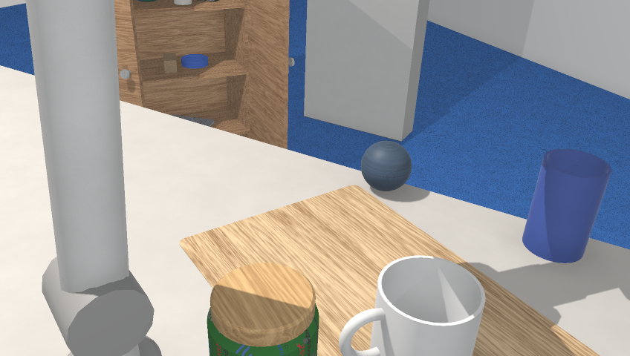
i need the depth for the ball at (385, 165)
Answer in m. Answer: 0.705 metres
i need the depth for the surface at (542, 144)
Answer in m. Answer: 2.644 metres
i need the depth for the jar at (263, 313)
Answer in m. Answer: 0.365 metres
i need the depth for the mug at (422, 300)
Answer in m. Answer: 0.517 metres
